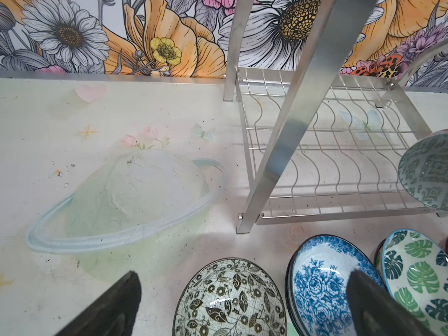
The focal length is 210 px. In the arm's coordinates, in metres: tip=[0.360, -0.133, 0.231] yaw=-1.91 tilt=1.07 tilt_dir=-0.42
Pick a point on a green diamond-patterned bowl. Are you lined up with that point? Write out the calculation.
Green diamond-patterned bowl: at (446, 171)
Going straight down, the gripper lands at: (217, 308)
Gap right in the picture ≈ 0.314 m
Gap up in the picture ≈ 0.152 m
Picture right, in the arm's axes = (cos(yaw), sin(yaw)) = (cos(-1.91), sin(-1.91)) = (-0.333, -0.943)
Picture up, in the arm's axes = (-sin(yaw), cos(yaw)) = (0.943, -0.333)
Move = gap right × picture right + gap up × picture up = 0.314 × (-0.333, -0.943) + 0.152 × (0.943, -0.333) = (0.039, -0.347) m
New position = tip + move = (0.360, -0.133) + (0.039, -0.347) = (0.399, -0.480) m
Distance to move = √(0.039² + (-0.347)²) = 0.349 m
Lined up (within 0.02 m)? 0.349 ≥ 0.02, so no
